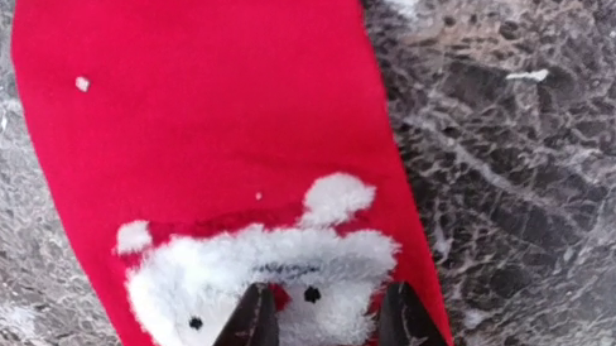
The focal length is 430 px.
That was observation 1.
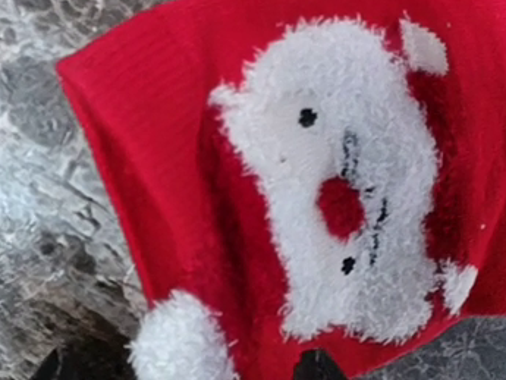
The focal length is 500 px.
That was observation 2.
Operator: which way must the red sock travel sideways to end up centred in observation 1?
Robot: right
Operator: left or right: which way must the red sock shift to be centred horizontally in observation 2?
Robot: left
